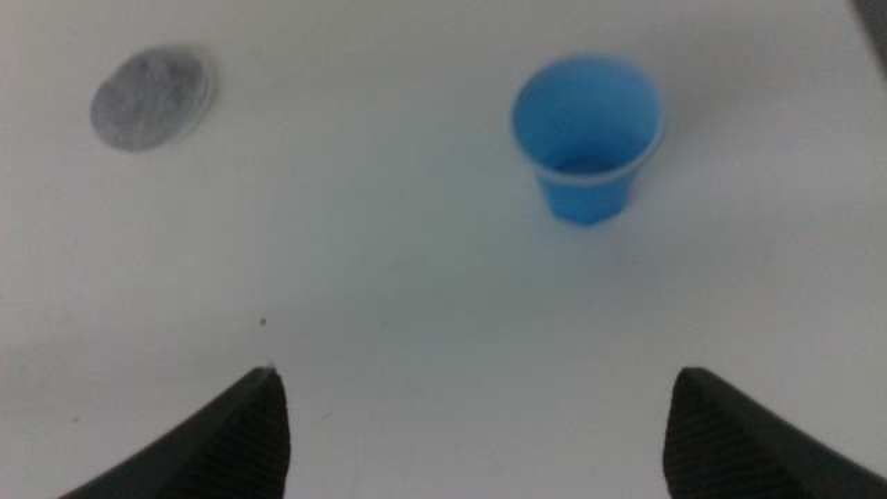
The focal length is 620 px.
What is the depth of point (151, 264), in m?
0.40
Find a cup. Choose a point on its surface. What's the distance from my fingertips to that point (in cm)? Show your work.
Where the fingertips would meet: pixel (473, 421), depth ≈ 11.9 cm
Cup: pixel (589, 108), depth ≈ 32.1 cm
Forward = object depth - fingertip depth = 32.1 - 11.9 = 20.2 cm
Right of the fingertips ≈ 7.2 cm
Down from the fingertips ≈ -10.6 cm
Distance = sqrt(forward^2 + right^2 + down^2) = sqrt(20.2^2 + 7.2^2 + (-10.6)^2) = 23.9 cm
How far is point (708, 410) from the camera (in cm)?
10.1
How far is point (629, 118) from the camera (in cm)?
30.8
